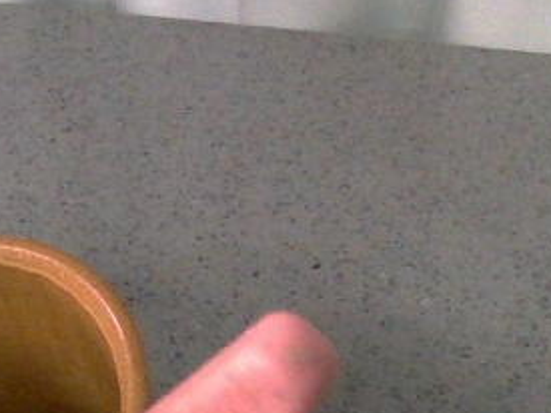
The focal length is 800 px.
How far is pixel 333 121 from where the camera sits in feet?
1.32

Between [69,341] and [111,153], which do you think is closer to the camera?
[69,341]

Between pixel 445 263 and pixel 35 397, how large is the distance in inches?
7.52

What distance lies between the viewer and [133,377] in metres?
0.15

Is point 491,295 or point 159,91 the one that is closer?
point 491,295

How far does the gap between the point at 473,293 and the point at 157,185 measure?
0.15 metres

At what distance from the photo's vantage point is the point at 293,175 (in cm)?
37.5

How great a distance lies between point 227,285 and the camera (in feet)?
1.08

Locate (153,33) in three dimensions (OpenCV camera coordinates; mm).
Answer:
(-71, -100, 455)

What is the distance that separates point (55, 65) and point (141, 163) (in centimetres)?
9.8

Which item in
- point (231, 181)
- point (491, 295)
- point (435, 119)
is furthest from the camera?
point (435, 119)

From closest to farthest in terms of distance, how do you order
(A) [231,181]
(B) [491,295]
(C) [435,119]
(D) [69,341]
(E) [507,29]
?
(D) [69,341]
(B) [491,295]
(A) [231,181]
(C) [435,119]
(E) [507,29]

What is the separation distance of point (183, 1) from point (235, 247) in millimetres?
185

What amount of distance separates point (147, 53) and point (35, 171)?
0.347ft

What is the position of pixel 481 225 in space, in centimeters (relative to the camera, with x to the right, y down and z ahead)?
(9.0, 0.8, 35.5)

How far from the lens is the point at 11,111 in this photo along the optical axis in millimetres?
404

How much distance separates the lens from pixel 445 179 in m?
0.38

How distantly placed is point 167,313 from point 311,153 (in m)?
0.11

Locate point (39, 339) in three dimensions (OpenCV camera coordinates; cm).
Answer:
(-5.7, 3.2, 18.9)

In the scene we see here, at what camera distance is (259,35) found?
1.491 ft

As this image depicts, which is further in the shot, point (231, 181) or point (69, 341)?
point (231, 181)

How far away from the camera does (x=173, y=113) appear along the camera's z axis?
1.327 ft

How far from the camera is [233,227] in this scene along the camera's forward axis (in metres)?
0.35
